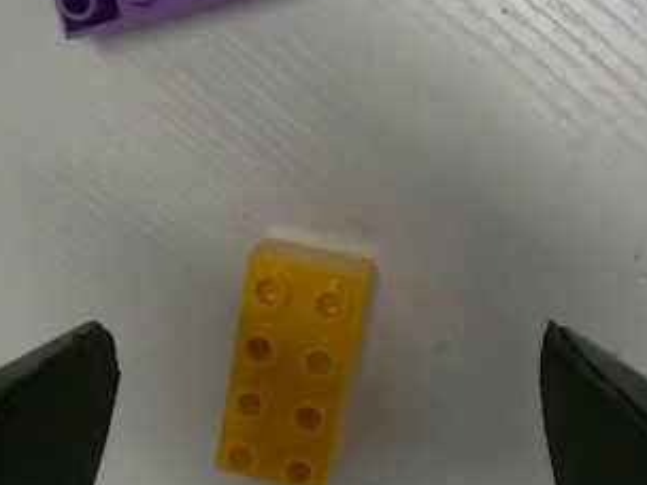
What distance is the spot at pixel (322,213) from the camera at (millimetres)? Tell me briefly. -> Roughly 230 mm from the viewpoint.
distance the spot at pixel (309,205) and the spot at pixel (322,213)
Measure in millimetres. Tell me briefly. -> The distance is about 4 mm.
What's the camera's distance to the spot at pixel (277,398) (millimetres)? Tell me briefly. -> Approximately 222 mm.
